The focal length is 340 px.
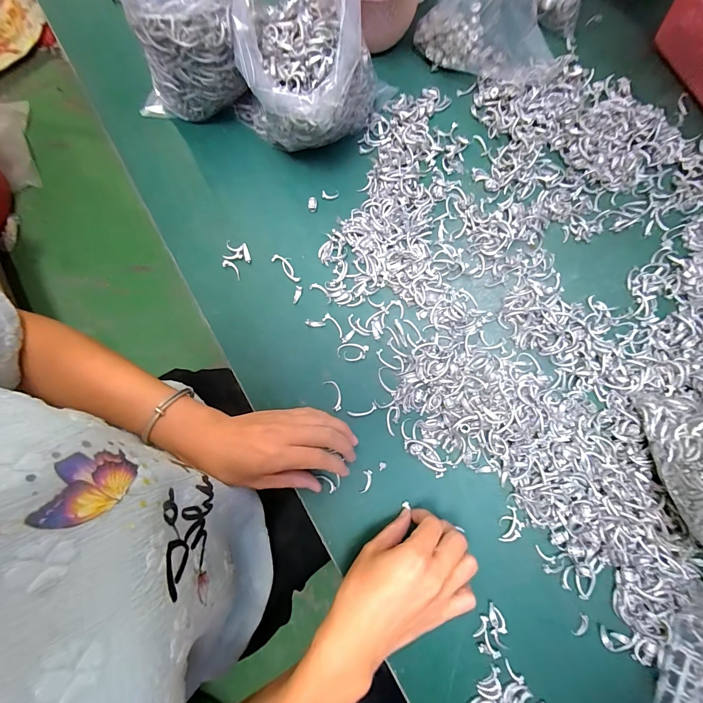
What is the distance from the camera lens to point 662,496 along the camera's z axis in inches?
12.64

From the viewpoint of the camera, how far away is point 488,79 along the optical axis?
0.423 m

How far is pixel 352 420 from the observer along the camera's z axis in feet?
1.128

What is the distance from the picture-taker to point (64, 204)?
120.7 centimetres

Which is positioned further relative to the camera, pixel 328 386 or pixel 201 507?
pixel 328 386

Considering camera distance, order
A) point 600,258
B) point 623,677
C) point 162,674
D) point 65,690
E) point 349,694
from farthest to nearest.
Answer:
point 600,258 > point 623,677 > point 349,694 > point 162,674 > point 65,690

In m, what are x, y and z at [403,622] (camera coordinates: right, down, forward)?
(0.037, 0.193, 0.243)

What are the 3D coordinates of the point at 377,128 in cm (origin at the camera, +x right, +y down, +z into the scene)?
(3.1, -26.8, 41.0)

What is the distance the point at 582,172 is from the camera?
15.82 inches

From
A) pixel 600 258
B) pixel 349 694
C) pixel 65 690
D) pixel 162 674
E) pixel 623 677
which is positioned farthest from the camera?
pixel 600 258

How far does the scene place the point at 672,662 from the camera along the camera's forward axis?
29.7 centimetres

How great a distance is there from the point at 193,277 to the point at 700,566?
578 mm

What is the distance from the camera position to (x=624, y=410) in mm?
344

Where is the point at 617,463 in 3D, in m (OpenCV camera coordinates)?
(0.259, 0.109, 0.332)

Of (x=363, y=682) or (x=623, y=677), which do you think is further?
(x=623, y=677)

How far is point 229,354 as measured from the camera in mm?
358

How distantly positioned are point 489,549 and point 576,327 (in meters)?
0.242

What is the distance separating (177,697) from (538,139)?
0.584 meters

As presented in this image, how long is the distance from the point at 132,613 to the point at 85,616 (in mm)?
21

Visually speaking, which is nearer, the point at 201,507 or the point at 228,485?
the point at 201,507

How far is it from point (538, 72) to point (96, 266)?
1.339 m

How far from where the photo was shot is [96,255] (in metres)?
1.186

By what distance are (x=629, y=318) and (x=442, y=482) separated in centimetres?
27.2
